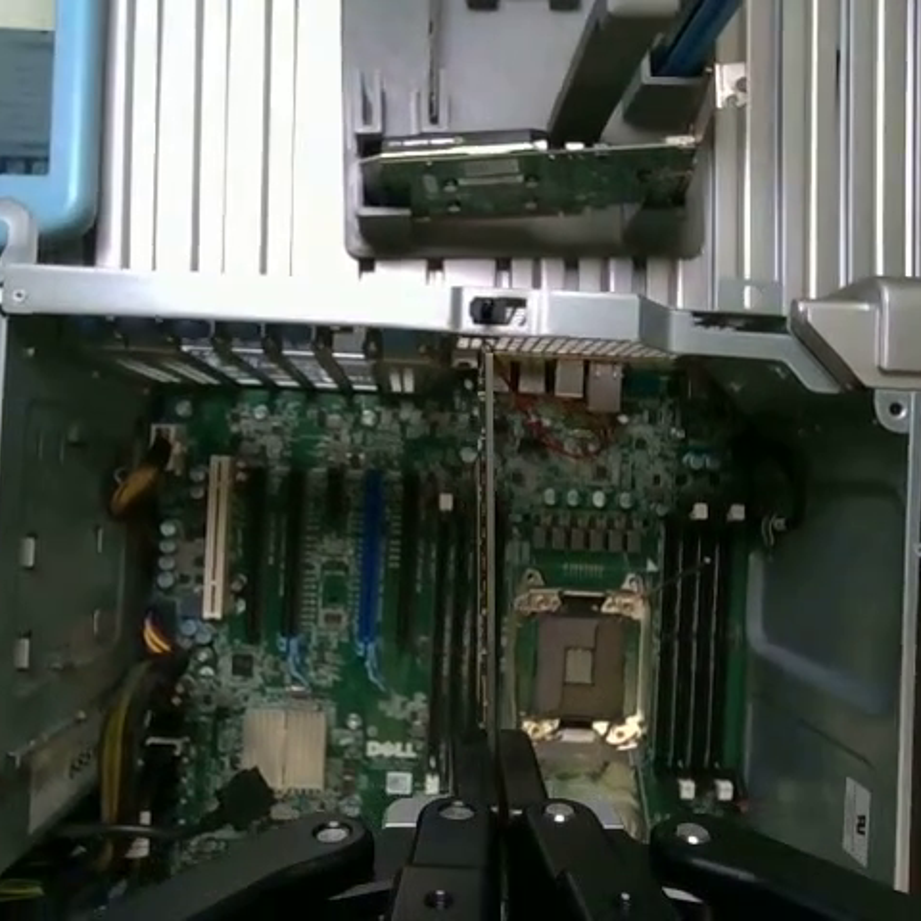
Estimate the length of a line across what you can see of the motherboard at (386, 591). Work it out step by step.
Real size ≈ 31.8 cm
Endpoints: (154, 586), (739, 599)
Apparent size = √((739 - 154)² + (599 - 586)²) = 585 px
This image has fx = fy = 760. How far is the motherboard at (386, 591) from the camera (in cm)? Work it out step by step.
Distance from the camera = focal length · real size / apparent size = 760 · 31.8 / 585 = 41.3 cm
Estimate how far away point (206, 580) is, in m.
0.396
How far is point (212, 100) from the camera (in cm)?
43.6
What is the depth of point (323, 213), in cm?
43.6
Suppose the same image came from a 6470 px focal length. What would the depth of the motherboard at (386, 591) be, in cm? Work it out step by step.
Distance from the camera = focal length · real size / apparent size = 6470 · 31.8 / 585 = 351.7 cm
